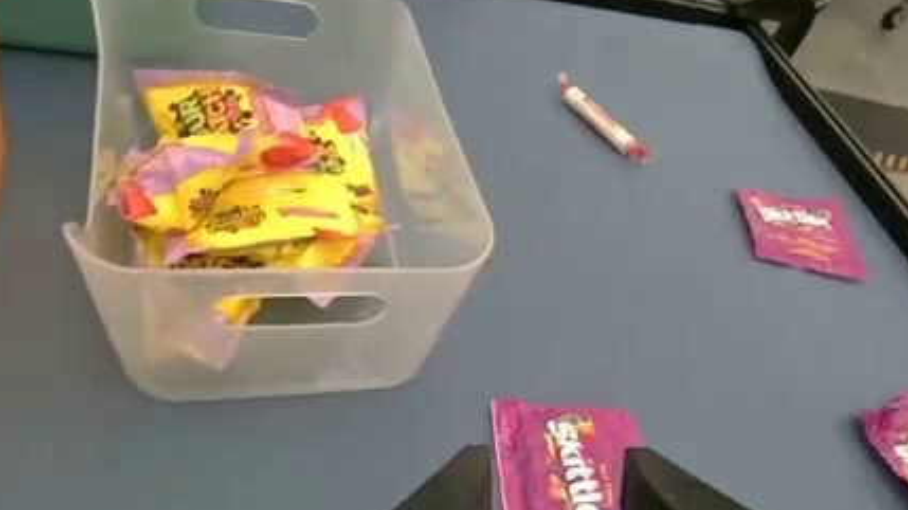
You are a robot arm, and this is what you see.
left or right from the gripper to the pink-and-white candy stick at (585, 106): right
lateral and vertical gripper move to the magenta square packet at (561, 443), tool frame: 1.8 cm to the right; 9.0 cm down
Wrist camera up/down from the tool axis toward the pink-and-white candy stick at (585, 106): up
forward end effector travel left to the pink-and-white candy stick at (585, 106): 41.5 cm
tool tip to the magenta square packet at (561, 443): 20.0 cm
